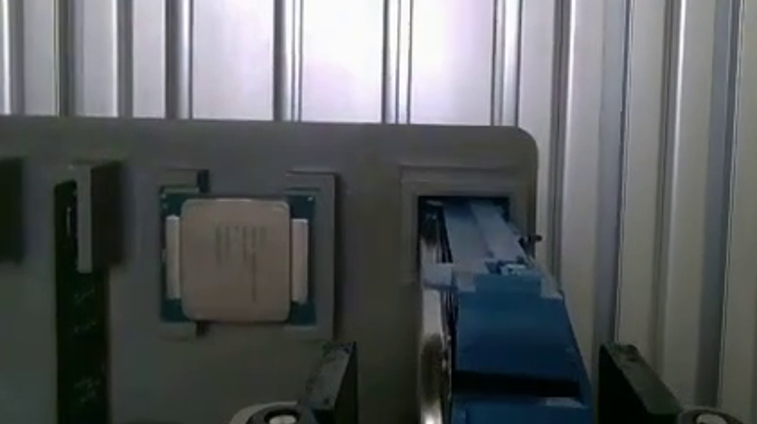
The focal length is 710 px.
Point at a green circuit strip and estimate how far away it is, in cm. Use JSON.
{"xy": [80, 291], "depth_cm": 22.9}
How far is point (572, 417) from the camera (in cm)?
10.2
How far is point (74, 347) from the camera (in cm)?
22.9
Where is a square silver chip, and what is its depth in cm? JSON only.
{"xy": [234, 239], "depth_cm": 23.0}
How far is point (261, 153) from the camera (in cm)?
23.9
